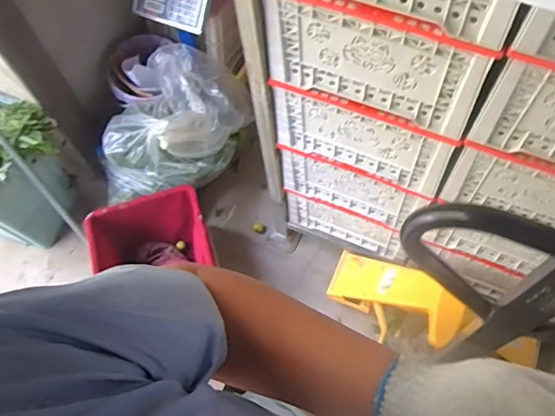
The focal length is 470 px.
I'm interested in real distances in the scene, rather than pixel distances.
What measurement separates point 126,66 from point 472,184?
1119mm

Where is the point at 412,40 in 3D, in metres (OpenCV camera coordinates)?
(0.224, -0.278, 0.737)

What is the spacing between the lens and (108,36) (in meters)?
1.607

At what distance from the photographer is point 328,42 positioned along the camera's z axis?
32.84 inches

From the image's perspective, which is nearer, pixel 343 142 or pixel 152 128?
pixel 343 142

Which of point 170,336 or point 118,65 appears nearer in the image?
point 170,336

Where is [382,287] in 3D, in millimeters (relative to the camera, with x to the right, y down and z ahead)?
(314, 231, 1364)

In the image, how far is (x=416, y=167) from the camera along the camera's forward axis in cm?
102.7

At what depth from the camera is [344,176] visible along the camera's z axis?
47.31 inches

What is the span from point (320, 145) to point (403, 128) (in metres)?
0.252

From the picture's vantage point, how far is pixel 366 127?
0.985m

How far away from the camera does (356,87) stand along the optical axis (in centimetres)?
89.8

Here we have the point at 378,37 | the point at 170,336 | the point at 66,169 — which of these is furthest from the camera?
the point at 66,169

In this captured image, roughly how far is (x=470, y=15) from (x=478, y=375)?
572 mm

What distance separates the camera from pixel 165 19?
1.424 meters

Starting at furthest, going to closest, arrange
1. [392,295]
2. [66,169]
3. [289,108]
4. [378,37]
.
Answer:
[66,169]
[392,295]
[289,108]
[378,37]

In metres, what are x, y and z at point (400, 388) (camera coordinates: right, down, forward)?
(0.083, 0.119, 0.309)

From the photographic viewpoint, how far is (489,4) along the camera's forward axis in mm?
628

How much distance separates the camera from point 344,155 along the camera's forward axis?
1114mm

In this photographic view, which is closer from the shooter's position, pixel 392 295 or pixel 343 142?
pixel 343 142

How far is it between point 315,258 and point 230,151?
47.8cm

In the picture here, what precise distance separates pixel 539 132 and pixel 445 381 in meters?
0.668

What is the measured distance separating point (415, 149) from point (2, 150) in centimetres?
112.7
